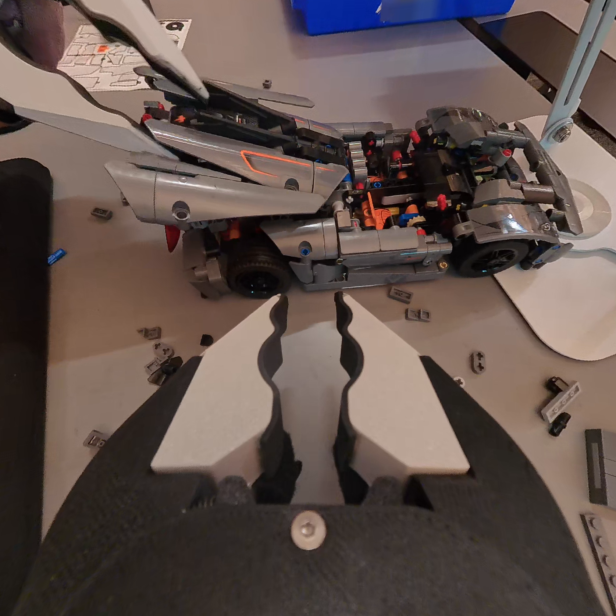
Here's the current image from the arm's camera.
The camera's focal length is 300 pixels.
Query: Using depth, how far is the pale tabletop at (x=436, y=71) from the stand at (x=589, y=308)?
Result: 31.2 centimetres
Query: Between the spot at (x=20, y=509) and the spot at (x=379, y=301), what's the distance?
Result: 24.6 centimetres
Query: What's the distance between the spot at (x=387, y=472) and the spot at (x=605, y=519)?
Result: 18.4 centimetres
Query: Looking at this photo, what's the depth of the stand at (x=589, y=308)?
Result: 20.6 centimetres
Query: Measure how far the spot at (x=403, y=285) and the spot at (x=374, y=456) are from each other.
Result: 17.7 centimetres
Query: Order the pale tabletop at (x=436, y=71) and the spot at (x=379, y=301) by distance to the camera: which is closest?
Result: the spot at (x=379, y=301)
